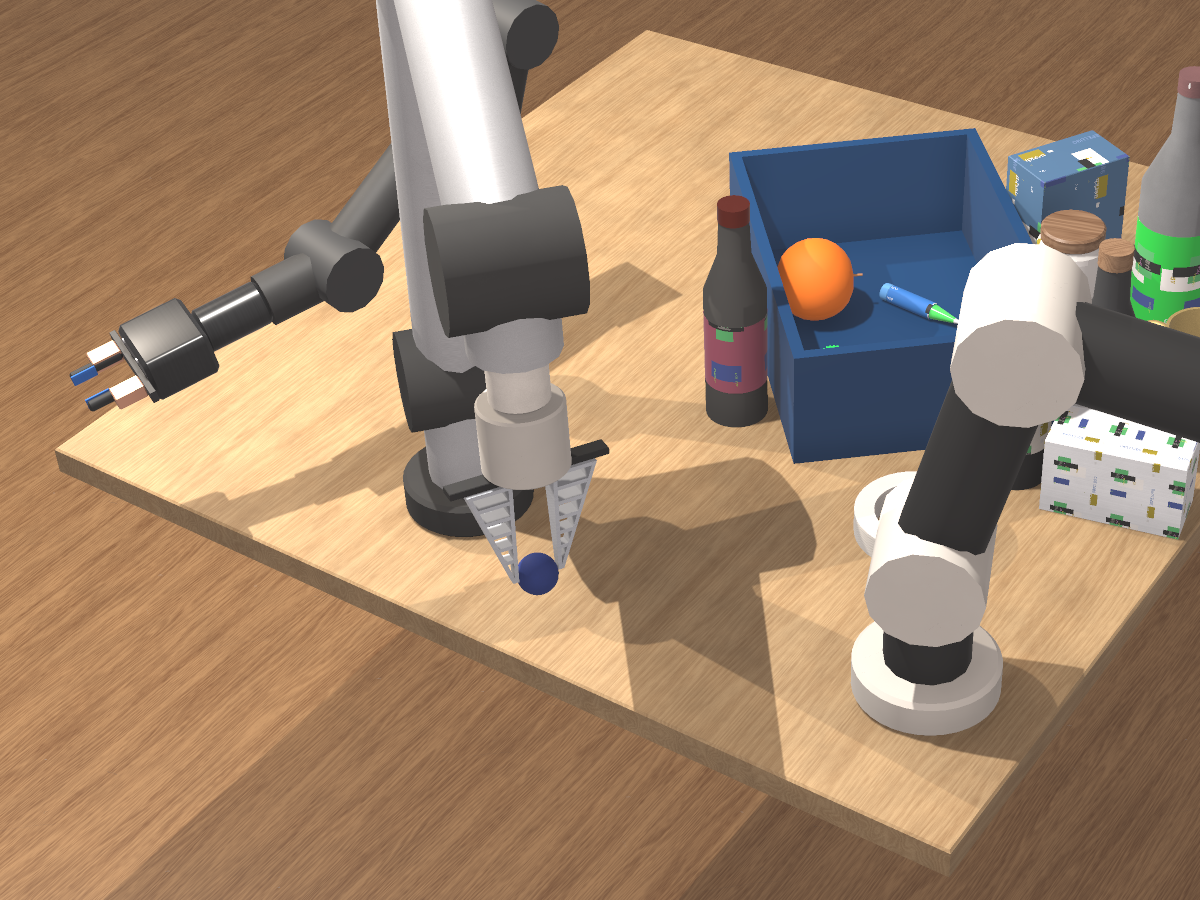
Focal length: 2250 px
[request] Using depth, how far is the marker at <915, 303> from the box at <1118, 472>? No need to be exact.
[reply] Approx. 37 centimeters
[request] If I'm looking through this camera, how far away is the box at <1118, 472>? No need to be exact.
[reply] Approx. 198 centimeters
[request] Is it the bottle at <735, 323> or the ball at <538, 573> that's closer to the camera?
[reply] The ball
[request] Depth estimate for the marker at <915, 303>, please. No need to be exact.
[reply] Approx. 228 centimeters
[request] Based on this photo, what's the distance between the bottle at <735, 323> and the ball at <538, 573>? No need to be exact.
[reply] Approx. 49 centimeters
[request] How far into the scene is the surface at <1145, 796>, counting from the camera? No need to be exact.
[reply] Approx. 273 centimeters
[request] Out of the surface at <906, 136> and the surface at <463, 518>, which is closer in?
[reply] The surface at <463, 518>
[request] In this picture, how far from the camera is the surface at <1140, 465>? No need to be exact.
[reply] Approx. 197 centimeters
